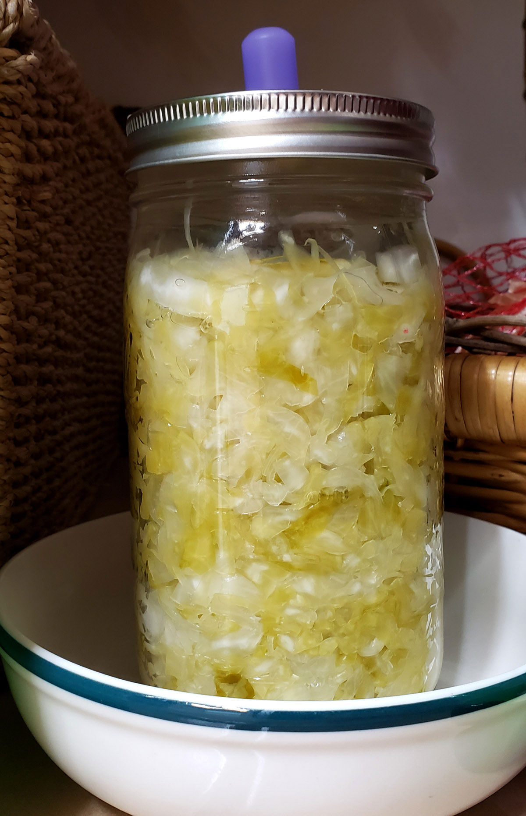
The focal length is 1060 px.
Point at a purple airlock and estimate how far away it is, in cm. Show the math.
Location: (269, 60)
Edge pixels: (263, 29), (276, 90)
Size in the image = sqrt((276 - 263)^2 + (90 - 29)^2) = 62 px
Physical size ≈ 1.9 cm
Depth = focal length * physical size / size in the image = 1060 * 1.9 / 62 = 32.5 cm
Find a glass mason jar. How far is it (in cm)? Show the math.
Location: (284, 402)
Edge pixels: (276, 104), (293, 696)
Size in the image = sqrt((293 - 276)^2 + (696 - 104)^2) = 592 px
Physical size ≈ 17.7 cm
Depth = focal length * physical size / size in the image = 1060 * 17.7 / 592 = 31.7 cm
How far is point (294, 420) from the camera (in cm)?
30.9
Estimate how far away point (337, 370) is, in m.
0.310
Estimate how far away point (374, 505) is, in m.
0.320
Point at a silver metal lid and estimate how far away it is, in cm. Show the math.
Location: (282, 127)
Edge pixels: (126, 129), (432, 127)
Size in the image = sqrt((432 - 126)^2 + (129 - 127)^2) = 306 px
Physical size ≈ 8.7 cm
Depth = focal length * physical size / size in the image = 1060 * 8.7 / 306 = 30.1 cm
